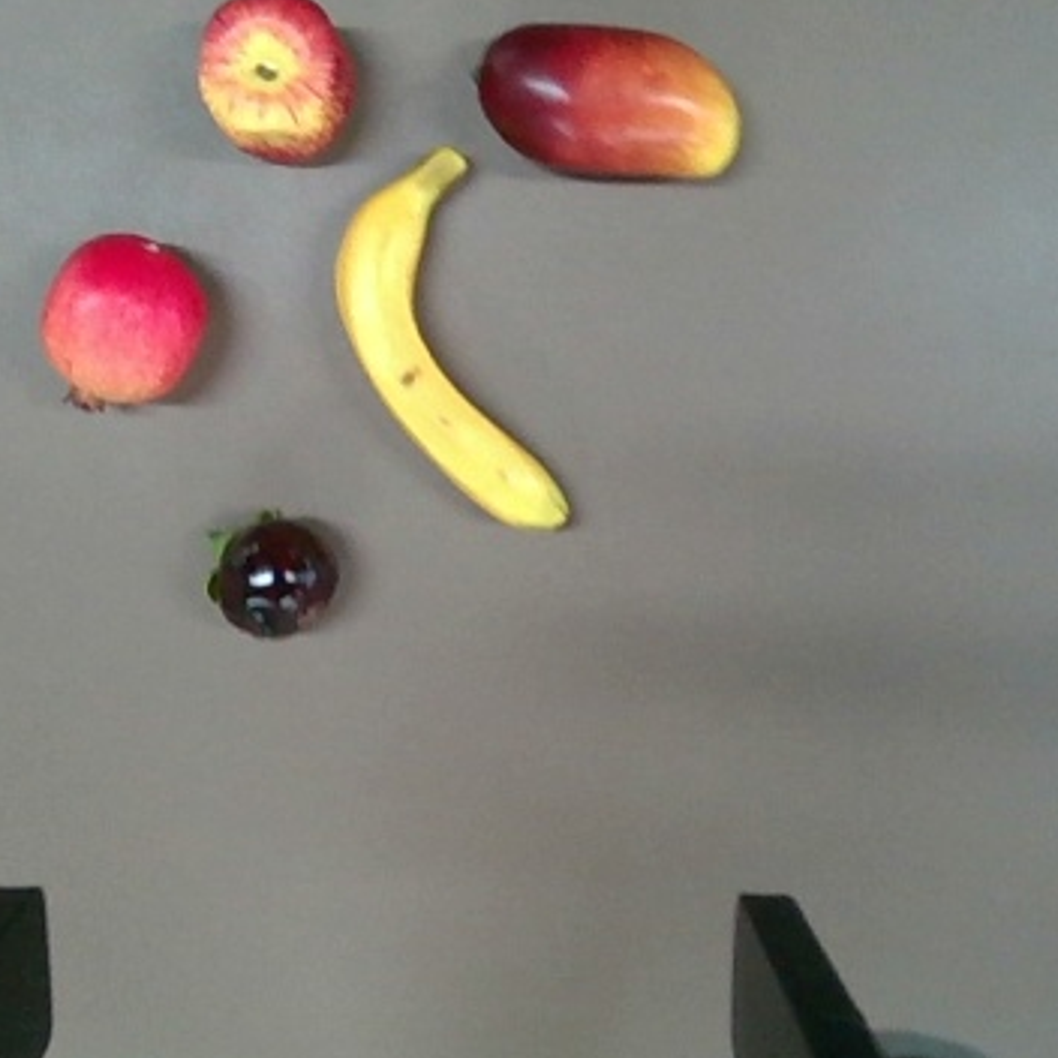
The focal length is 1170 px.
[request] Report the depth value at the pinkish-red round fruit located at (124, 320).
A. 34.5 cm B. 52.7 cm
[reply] B
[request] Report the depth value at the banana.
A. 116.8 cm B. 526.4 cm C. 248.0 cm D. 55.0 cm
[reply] D
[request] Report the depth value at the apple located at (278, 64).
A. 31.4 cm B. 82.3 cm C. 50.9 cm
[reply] C
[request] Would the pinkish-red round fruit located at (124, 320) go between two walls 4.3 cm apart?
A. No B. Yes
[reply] A
